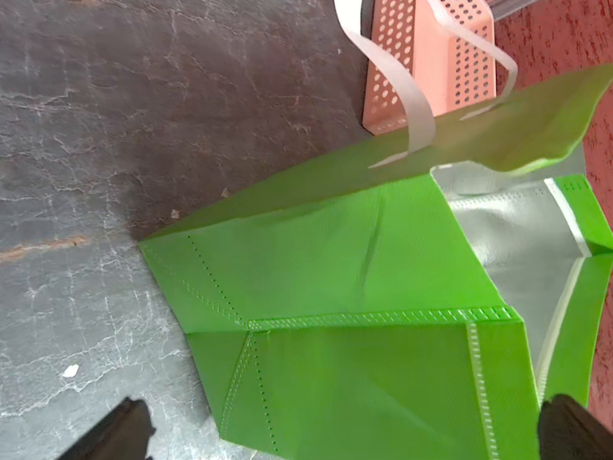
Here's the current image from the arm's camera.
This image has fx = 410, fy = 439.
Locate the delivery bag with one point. (366, 277)
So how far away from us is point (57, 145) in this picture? In camera coordinates, point (57, 145) has a depth of 28.6 cm.
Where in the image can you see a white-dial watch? I can't tell, because I don't see any white-dial watch.
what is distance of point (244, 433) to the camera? Measured from the camera, point (244, 433) is 29.2 cm away.
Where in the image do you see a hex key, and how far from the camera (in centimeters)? This photo doesn't show any hex key.
